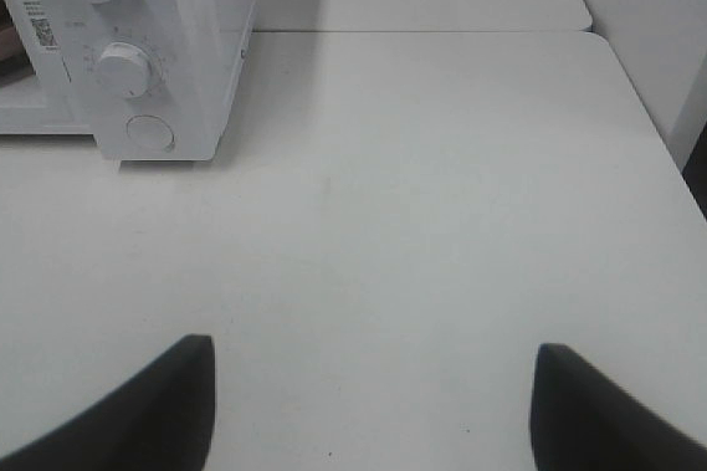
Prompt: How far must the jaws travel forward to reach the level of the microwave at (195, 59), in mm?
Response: 383

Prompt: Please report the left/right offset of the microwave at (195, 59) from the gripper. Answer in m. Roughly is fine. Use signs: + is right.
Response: -0.13

